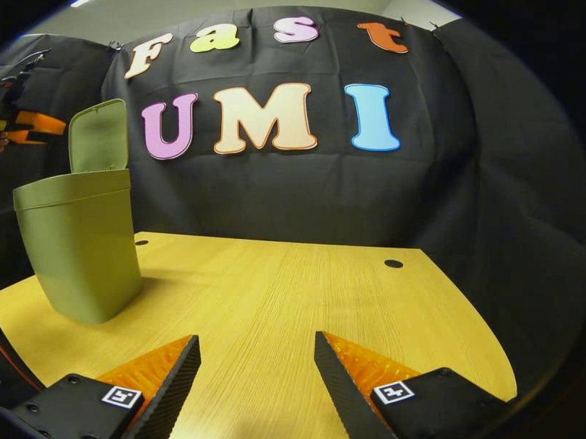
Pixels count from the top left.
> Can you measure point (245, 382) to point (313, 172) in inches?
The real-world distance between point (245, 382) and point (313, 172) is approximately 26.8 inches.
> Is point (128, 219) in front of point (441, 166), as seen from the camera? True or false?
true
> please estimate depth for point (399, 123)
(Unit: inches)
The estimated depth of point (399, 123) from the camera is 27.0 inches.
